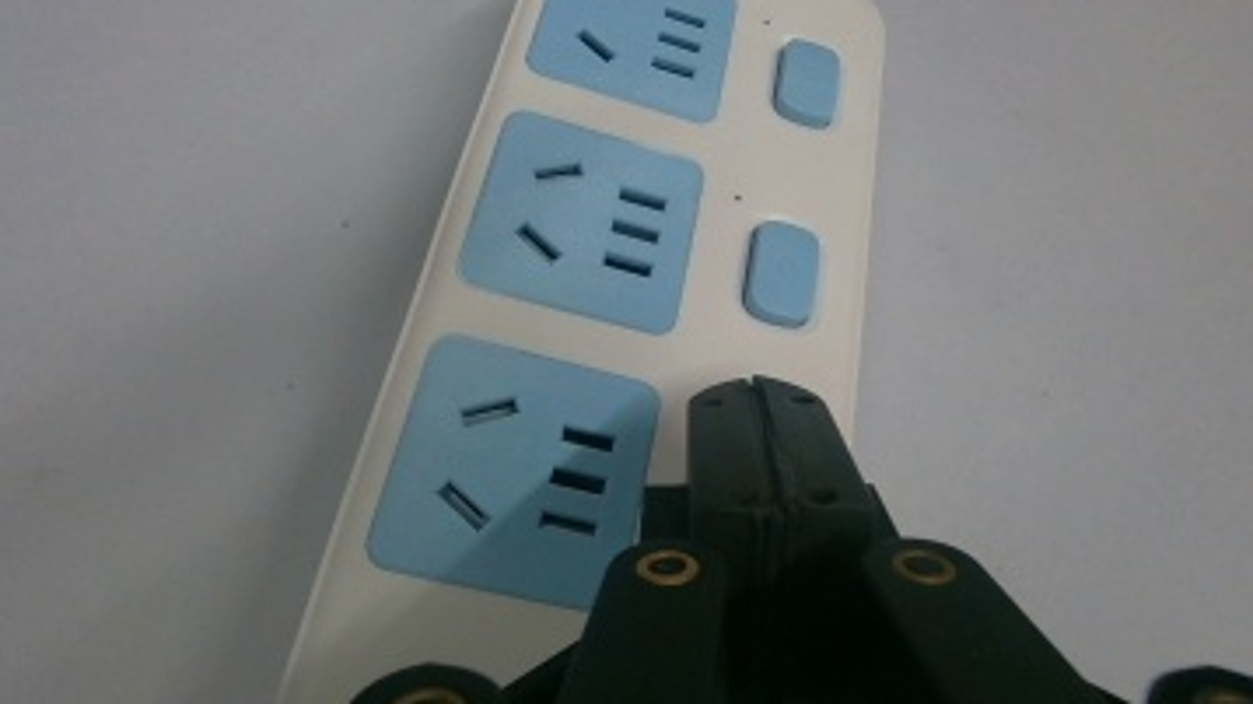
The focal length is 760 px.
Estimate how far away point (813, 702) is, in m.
0.078
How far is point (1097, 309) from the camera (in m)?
0.180
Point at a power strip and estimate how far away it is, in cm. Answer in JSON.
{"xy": [645, 271], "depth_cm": 12.4}
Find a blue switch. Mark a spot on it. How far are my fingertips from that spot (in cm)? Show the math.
Where the fingertips would meet: pixel (743, 446), depth ≈ 11.4 cm
Blue switch: pixel (806, 96), depth ≈ 14.0 cm
Forward = object depth - fingertip depth = 14.0 - 11.4 = 2.6 cm
Right of the fingertips ≈ 1.4 cm
Down from the fingertips ≈ -6.3 cm
Total distance = √(forward² + right² + down²) = √(2.6² + 1.4² + (-6.3)²) = 7.0 cm
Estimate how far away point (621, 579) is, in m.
0.070
